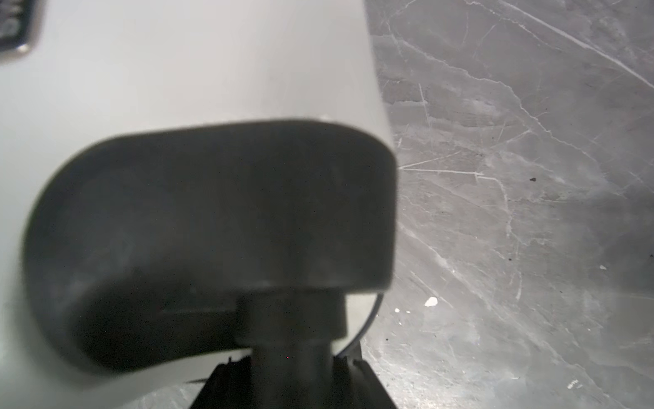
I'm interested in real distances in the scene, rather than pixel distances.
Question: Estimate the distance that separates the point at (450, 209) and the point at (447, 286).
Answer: 0.078 meters.

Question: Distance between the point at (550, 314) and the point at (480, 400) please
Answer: 0.109 meters.

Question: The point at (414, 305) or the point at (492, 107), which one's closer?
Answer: The point at (414, 305).

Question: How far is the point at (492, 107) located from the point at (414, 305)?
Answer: 0.229 meters.

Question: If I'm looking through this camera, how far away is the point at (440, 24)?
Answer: 0.364 meters.

